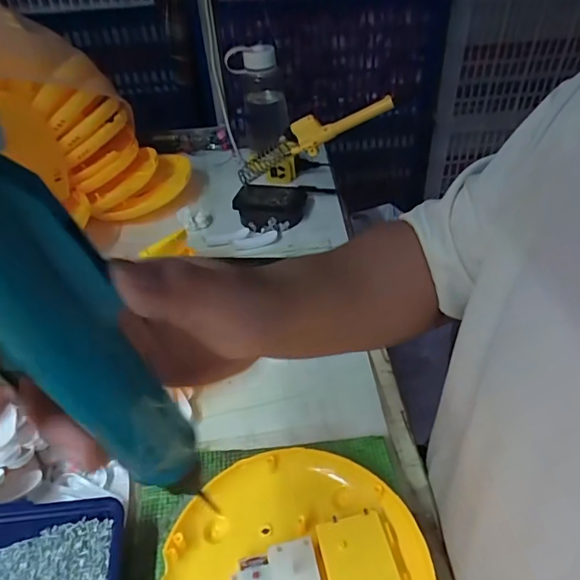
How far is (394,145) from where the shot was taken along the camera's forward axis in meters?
1.66

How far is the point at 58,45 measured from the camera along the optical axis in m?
0.69

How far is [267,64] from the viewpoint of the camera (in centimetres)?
78.0

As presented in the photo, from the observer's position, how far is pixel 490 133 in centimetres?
163.7

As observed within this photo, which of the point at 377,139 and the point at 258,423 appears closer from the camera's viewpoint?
the point at 258,423

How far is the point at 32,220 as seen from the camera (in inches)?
5.17

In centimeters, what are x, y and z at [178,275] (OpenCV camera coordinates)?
(-4.0, -0.5, 17.1)

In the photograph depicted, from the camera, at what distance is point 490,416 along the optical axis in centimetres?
31.3

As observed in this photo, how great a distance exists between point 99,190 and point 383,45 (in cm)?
107.6

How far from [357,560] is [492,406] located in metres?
0.14

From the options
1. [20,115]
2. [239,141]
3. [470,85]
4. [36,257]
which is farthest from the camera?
[470,85]

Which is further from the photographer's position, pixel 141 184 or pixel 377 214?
pixel 377 214

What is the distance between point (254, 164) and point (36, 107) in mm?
302

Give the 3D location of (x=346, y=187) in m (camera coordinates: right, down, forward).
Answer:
(0.205, -0.372, 1.726)

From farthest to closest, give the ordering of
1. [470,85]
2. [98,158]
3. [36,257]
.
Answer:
[470,85]
[98,158]
[36,257]

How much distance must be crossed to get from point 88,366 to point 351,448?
0.31 meters

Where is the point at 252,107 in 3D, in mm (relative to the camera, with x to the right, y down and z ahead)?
(-65, -313, 815)

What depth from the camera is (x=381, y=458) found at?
417 millimetres

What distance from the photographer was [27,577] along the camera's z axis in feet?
1.10

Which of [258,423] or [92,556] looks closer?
[92,556]

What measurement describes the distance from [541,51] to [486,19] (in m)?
0.23

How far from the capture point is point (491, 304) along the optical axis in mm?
332

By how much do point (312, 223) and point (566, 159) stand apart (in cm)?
46.1
